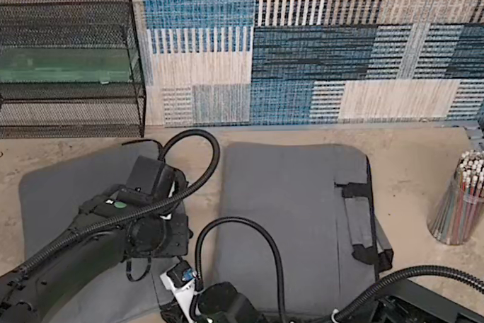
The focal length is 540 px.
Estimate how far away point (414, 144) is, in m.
1.22
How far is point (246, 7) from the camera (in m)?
1.04
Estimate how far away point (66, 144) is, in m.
1.21
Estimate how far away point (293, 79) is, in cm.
118.3
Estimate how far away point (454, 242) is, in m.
1.03
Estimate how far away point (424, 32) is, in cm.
109.0
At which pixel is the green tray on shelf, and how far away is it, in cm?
(63, 66), 95.1 cm
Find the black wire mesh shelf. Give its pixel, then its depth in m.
(37, 57), 0.996 m
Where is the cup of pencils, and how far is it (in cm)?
(478, 177), 90.0 cm
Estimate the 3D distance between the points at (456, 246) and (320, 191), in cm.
27.7
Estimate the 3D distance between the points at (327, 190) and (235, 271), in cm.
25.6
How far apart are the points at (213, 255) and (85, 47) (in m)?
0.50
